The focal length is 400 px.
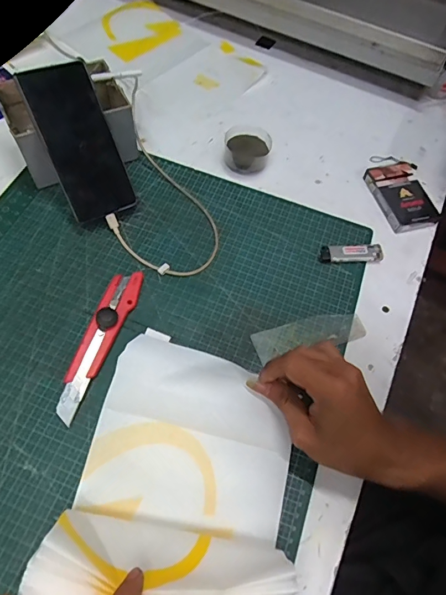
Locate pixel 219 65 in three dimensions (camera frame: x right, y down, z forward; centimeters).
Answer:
(-0.6, -39.0, 67.1)

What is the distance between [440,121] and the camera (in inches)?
24.90

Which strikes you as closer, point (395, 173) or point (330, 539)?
point (330, 539)

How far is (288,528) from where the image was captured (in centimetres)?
34.9

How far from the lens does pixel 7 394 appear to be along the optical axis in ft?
1.268

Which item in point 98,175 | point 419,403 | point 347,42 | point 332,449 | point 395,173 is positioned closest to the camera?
point 332,449

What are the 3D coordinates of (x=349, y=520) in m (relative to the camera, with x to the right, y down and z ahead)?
(0.113, 0.199, 0.358)

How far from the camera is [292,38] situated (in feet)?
2.232

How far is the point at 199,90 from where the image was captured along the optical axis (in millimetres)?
649

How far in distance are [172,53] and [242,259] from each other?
0.434 meters

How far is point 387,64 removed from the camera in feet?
2.040

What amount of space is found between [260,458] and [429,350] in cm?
97.7

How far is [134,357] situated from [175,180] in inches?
10.63

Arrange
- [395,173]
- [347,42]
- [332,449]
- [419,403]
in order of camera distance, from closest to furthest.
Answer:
1. [332,449]
2. [395,173]
3. [347,42]
4. [419,403]

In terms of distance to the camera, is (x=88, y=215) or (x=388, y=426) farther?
(x=88, y=215)

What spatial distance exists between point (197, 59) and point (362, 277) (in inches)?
18.87

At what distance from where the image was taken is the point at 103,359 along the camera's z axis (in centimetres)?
40.5

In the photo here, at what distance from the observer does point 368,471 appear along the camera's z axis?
32.4 centimetres

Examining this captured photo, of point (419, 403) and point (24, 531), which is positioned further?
point (419, 403)

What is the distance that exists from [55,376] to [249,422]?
0.648 ft

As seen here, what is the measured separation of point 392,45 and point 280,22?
0.193 m

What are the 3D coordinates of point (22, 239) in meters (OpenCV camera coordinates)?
(-0.236, -0.069, 0.471)

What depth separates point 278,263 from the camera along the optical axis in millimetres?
479
